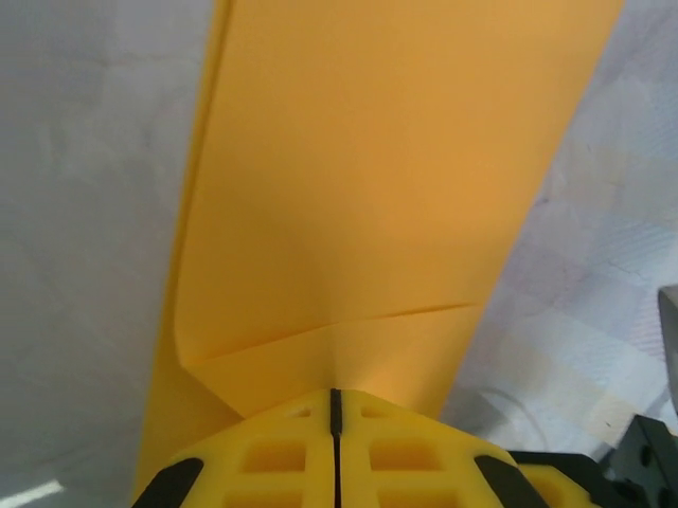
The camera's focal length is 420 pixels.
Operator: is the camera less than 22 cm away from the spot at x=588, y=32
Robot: Yes.
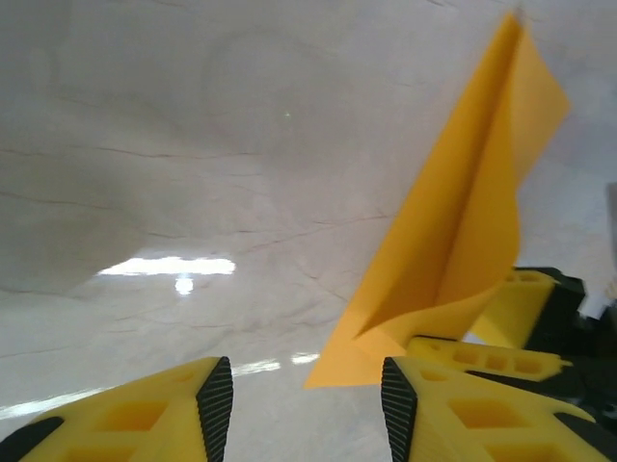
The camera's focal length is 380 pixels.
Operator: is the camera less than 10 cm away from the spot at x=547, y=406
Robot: Yes.
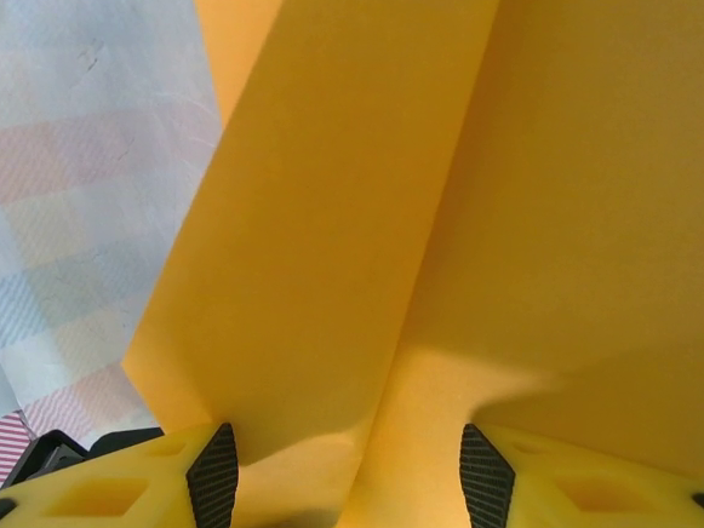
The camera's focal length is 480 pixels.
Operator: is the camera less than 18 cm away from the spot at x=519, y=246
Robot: Yes.
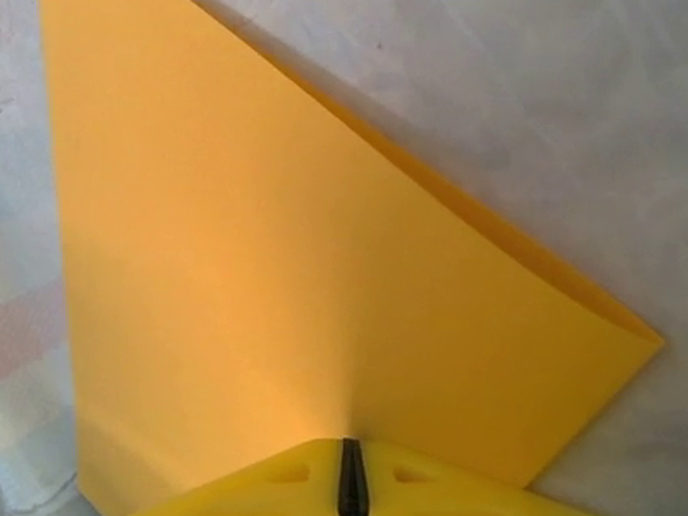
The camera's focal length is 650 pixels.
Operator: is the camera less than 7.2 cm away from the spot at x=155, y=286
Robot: No.
